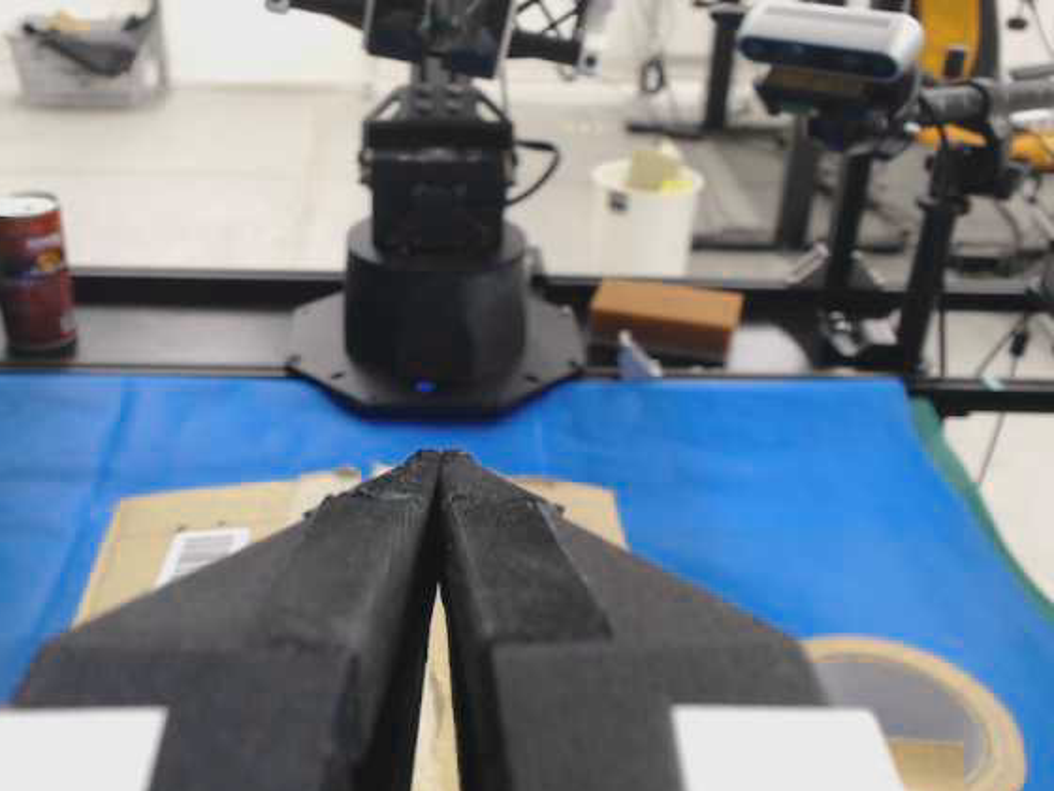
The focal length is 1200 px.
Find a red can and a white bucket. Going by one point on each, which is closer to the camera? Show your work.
Red can: at (32, 272), depth ≈ 82.2 cm
White bucket: at (646, 215), depth ≈ 252.6 cm
Comparison: 82.2 < 252.6
Closer: red can
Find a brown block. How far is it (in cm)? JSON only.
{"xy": [667, 315], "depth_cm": 84.4}
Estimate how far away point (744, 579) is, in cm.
61.0
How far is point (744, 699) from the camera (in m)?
0.069
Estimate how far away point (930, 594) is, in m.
0.604
